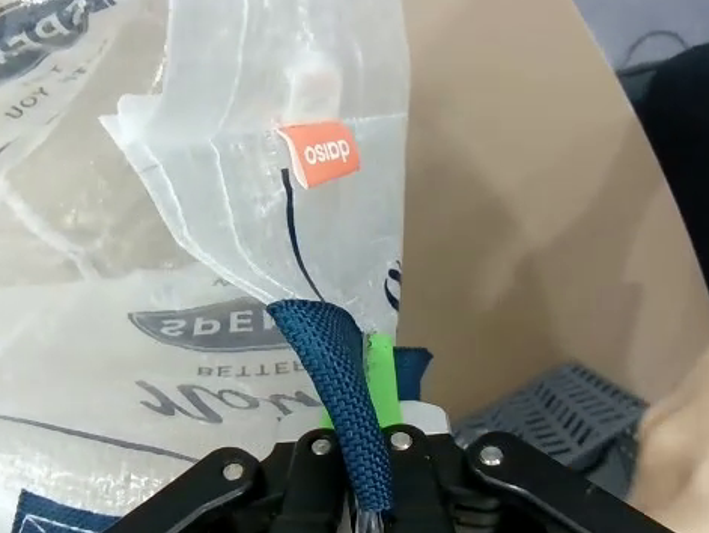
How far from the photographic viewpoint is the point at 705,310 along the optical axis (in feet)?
1.31

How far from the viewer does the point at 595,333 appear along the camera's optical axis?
0.40 meters

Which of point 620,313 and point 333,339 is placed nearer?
point 333,339

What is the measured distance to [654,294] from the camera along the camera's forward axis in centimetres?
39.5

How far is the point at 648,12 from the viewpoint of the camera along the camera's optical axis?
1216mm

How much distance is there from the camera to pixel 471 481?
9.9 cm

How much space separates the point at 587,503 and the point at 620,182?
0.35 m

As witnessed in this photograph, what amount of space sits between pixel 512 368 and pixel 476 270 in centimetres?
8.2

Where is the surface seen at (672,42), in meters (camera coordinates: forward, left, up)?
(1.233, -0.887, 0.599)

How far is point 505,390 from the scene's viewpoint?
1.316 ft

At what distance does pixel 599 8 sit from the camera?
1.21 meters

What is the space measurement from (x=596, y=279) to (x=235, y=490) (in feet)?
1.19

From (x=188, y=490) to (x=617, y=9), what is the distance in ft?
4.98

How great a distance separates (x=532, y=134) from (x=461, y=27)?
0.300 ft

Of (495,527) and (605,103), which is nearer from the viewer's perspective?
(495,527)

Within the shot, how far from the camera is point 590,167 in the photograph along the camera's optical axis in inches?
14.87

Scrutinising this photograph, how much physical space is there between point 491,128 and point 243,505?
331 millimetres

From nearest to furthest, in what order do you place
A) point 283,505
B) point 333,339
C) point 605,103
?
point 283,505 < point 333,339 < point 605,103

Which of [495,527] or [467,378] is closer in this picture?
[495,527]

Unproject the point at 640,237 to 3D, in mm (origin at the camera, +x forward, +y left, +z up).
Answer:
(388, -225, 21)

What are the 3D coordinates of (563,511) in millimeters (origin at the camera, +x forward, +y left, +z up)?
(85, -37, -43)

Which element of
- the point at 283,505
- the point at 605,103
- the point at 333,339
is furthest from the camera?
the point at 605,103

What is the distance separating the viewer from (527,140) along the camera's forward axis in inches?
14.67
